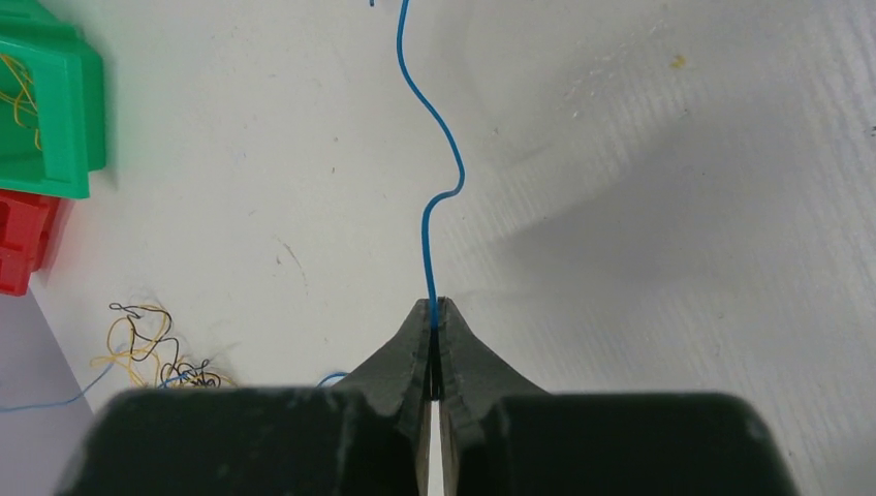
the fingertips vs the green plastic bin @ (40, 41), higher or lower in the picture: Lower.
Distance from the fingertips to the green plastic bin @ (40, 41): 36cm.
